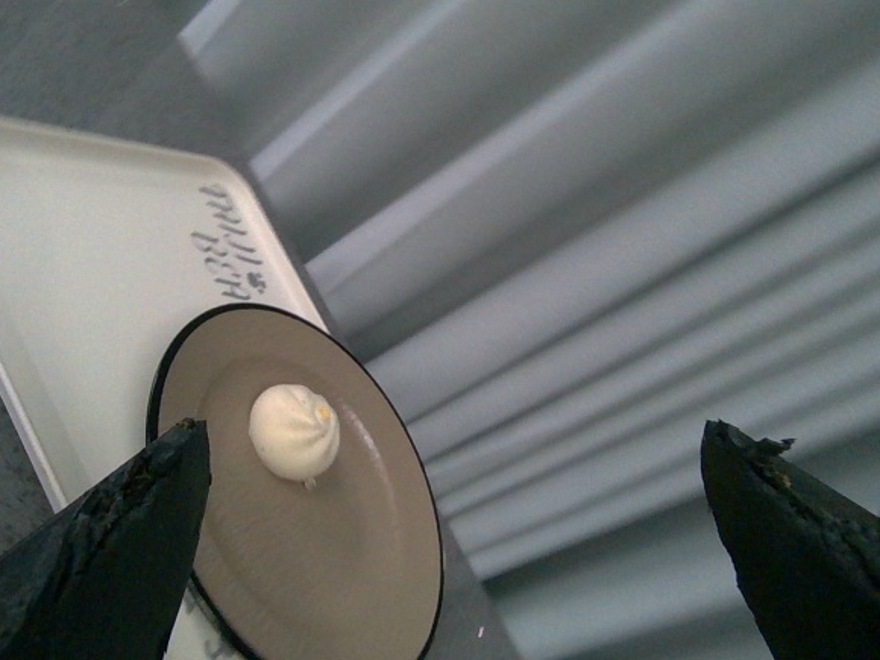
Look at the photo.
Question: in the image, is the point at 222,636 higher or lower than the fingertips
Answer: lower

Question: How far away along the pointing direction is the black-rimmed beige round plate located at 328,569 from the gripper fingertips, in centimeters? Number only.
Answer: 14

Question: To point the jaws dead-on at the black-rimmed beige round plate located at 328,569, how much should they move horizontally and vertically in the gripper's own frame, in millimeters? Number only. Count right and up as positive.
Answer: -45, -222

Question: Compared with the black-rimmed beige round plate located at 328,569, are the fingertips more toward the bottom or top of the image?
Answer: top

